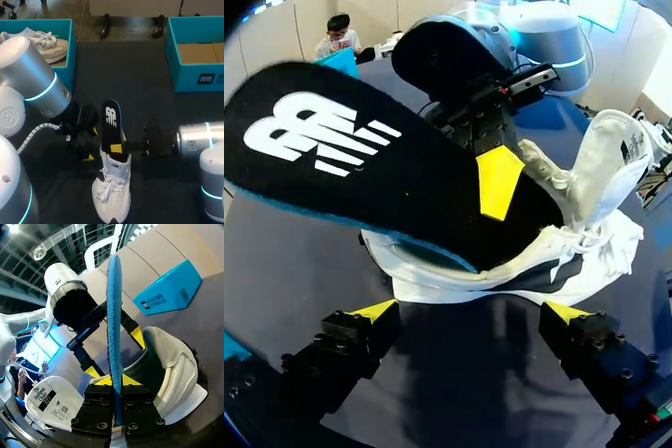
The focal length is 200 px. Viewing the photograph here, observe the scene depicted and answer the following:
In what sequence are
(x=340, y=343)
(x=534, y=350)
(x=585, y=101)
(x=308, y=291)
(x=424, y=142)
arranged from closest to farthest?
(x=340, y=343) < (x=424, y=142) < (x=534, y=350) < (x=308, y=291) < (x=585, y=101)

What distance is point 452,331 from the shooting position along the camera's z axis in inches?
6.81

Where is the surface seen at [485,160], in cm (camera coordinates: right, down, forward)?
(2.0, -3.5, 10.4)

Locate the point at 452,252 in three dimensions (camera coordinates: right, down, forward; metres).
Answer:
(0.002, 0.013, 0.091)

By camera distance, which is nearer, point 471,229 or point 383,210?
point 383,210

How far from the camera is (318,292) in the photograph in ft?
0.631

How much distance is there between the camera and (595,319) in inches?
2.23

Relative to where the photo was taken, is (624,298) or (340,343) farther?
(624,298)

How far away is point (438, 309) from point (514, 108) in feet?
0.630

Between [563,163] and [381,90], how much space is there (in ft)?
1.563

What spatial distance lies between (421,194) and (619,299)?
26.7cm

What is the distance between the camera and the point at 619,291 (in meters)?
0.172

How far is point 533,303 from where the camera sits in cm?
18.0

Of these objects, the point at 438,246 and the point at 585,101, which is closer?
the point at 438,246

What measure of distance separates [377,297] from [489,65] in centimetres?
23.5

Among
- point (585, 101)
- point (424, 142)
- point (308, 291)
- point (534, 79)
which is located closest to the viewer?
point (424, 142)

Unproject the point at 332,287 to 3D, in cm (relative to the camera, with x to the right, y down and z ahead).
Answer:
(-13.9, 7.2, 19.6)

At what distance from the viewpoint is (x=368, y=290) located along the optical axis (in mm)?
195

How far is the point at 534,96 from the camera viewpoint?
11.7 centimetres

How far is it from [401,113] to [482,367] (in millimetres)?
209

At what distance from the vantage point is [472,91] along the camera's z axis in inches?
4.89

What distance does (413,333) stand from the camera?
6.82 inches

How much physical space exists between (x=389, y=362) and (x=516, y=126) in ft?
1.323
